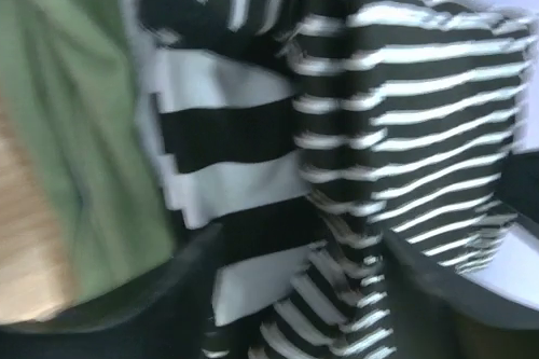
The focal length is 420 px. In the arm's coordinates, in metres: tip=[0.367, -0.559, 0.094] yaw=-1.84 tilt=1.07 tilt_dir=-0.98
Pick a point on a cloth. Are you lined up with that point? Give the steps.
Cloth: at (44, 11)
Spot straight below the gripper: (297, 236)
Offset right in the picture ≈ -0.067 m
Offset up in the picture ≈ 0.069 m
Picture right, in the arm's axes = (cos(yaw), sin(yaw)) = (cos(-1.84), sin(-1.84)) = (-0.266, -0.964)
Picture up, in the arm's axes = (-sin(yaw), cos(yaw)) = (0.964, -0.266)
Move = offset right × picture right + offset up × picture up = -0.067 × (-0.266, -0.964) + 0.069 × (0.964, -0.266) = (0.084, 0.046) m
Goal = tip + move = (0.367, -0.559) + (0.084, 0.046) = (0.451, -0.513) m
Length of the move = √(0.084² + 0.046²) = 0.096 m
Lined up (within 0.02 m)? 0.096 ≥ 0.02, so no
